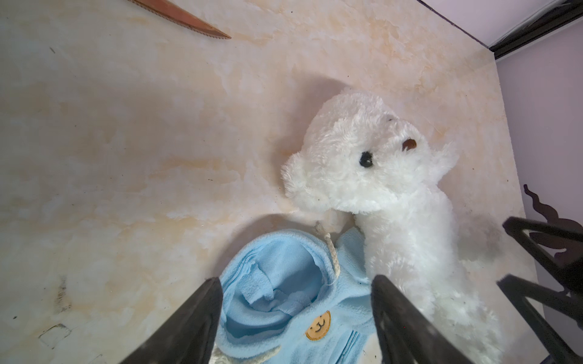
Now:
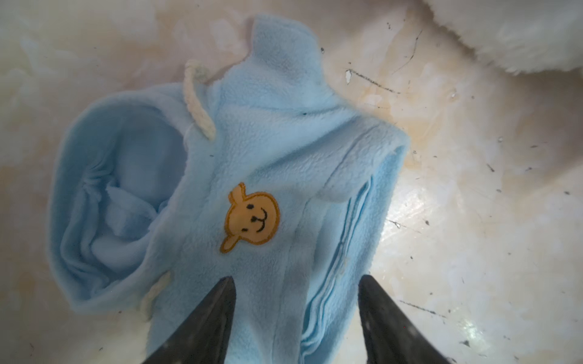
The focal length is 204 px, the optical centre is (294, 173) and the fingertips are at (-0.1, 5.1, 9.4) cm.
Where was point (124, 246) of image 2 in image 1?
[247, 311]
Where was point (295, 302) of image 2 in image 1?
out of view
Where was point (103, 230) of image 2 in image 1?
[237, 293]
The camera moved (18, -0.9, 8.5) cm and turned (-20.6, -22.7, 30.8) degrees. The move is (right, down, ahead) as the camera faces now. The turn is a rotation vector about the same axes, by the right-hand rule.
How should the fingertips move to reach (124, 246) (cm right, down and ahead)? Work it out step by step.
In image 1: (247, 311)
Lens distortion: small
Without the rotation = (247, 311) rotated by (20.6, 22.7, -30.8) degrees = (378, 211)
Shift in x = 378 - 124 = 254 px
Pixels from centre = 378 - 294 = 84 px
Depth = (focal length * move right - pixels from centre * move ahead) / shift = (204 * 18 - 84 * 8.5) / 254 = (3672 - 714) / 254 = 2958 / 254 = 11.6 cm
Right of the camera: about -9.7 cm
Down from the camera: about 4.0 cm
Offset = (right, down, depth) - fingertips = (-9.7, 4.0, 11.6) - (-0.1, 5.1, 9.4) = (-9.6, -1.1, 2.2) cm
Would closing now pinch that exact spot? no
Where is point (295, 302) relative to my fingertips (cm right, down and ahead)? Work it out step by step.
In image 1: out of view, so can't triangulate
Depth by eye: about 11.4 cm
Right of the camera: about 0.0 cm
Down from the camera: about 6.8 cm
Offset = (right, down, depth) - fingertips = (0.0, 6.8, 11.4) - (-0.1, 5.1, 9.4) = (0.1, 1.7, 2.0) cm
Would closing now pinch that exact spot? no
